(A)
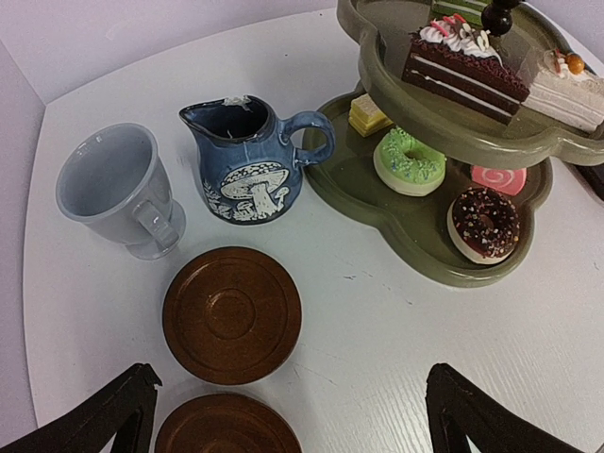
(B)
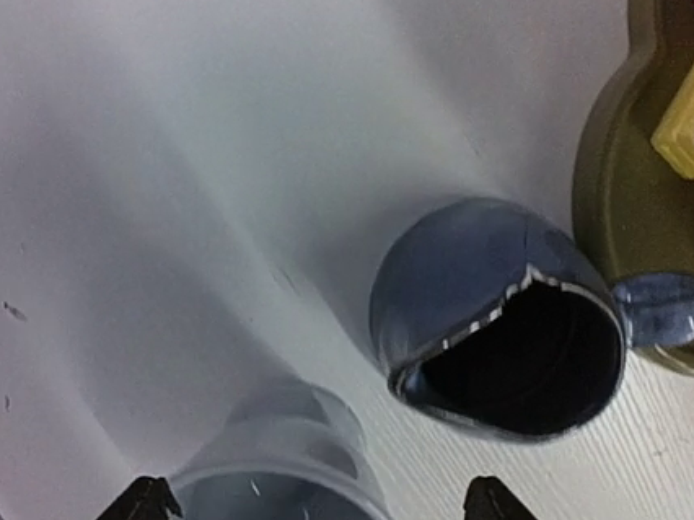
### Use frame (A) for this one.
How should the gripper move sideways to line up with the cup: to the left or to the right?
Left.

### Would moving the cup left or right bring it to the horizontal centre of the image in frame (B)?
Left.

